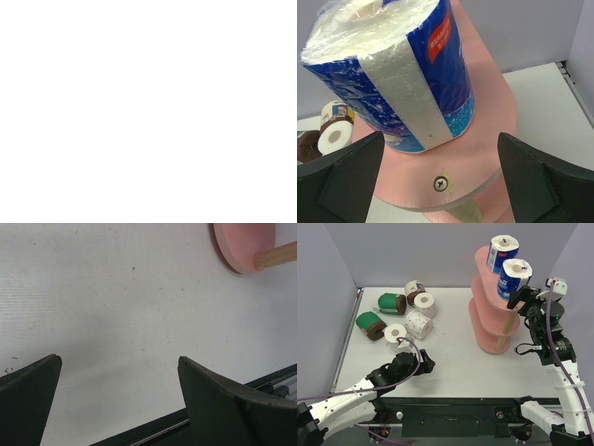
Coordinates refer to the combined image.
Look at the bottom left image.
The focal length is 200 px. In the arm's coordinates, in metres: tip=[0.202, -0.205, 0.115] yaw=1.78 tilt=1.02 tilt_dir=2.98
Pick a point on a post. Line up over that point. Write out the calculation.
Post: at (290, 251)
Where the gripper would land: (76, 353)
Offset right in the image: about 0.318 m
Offset up in the image: about 0.161 m
Image right, in the arm's axes = (cos(yaw), sin(yaw)) = (cos(1.78), sin(1.78)) = (-0.208, 0.978)
Image up, in the arm's axes = (-sin(yaw), cos(yaw)) = (-0.978, -0.208)
Move = offset right * image right + offset up * image up = 0.318 * (-0.208, 0.978) + 0.161 * (-0.978, -0.208) = (-0.224, 0.278) m
New position = tip + move = (0.202, -0.205) + (-0.224, 0.278) = (-0.022, 0.073) m
Length of the move = sqrt((-0.224)^2 + 0.278^2) = 0.357 m
Lined up before moving (within 0.02 m)? 0.357 >= 0.02, so no
